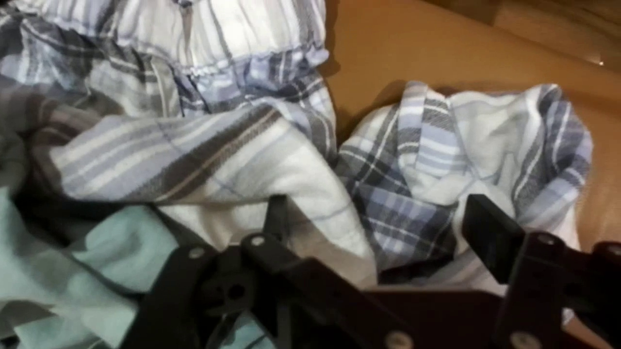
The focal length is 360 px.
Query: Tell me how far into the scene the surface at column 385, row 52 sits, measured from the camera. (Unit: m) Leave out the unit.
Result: 0.222
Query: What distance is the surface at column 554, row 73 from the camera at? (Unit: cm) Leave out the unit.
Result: 22.5
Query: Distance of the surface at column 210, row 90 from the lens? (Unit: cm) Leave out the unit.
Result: 19.0
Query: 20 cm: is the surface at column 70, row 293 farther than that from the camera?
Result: nope
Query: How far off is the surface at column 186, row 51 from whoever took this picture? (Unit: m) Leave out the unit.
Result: 0.186
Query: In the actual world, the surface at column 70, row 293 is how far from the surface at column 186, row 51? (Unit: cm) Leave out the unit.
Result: 12.4
